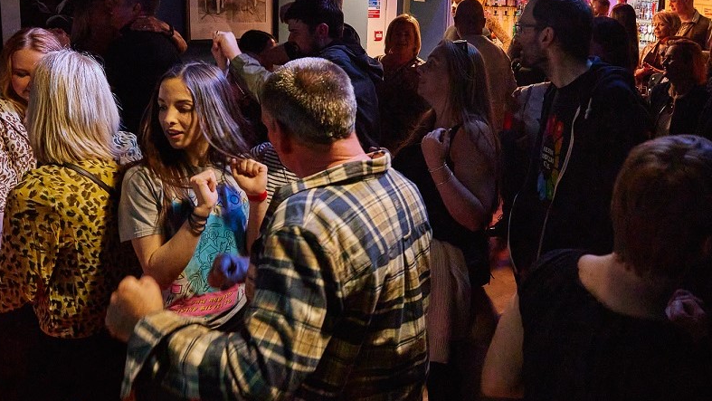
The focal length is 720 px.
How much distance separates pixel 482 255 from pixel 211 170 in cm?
102

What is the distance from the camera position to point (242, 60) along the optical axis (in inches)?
121

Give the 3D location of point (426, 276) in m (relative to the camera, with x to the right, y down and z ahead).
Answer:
(0.17, 0.17, 1.65)

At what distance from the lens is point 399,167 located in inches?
101

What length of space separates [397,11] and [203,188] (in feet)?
22.6

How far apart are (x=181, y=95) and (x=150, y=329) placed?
37.8 inches

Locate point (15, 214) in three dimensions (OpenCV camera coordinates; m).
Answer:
(-0.86, 0.03, 2.02)

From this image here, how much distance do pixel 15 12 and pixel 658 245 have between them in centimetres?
469

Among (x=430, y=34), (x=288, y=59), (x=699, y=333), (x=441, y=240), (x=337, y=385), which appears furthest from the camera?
(x=430, y=34)

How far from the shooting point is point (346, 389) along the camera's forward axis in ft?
5.06

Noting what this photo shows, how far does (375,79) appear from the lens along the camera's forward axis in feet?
12.0

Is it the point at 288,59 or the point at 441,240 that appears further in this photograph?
the point at 288,59

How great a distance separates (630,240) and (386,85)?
84.5 inches

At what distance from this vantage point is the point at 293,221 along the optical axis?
1.40 m

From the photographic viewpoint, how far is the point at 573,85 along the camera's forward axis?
240cm

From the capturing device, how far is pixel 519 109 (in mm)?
3282

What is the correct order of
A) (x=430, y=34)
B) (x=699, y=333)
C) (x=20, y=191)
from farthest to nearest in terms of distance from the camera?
(x=430, y=34), (x=20, y=191), (x=699, y=333)

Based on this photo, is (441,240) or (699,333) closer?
(699,333)

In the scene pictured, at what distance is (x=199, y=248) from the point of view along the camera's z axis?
7.16ft

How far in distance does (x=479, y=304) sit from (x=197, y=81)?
1413mm

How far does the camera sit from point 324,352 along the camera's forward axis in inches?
58.5

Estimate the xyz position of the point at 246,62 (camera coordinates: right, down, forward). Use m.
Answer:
(-0.44, -0.58, 3.07)

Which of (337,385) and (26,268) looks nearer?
(337,385)
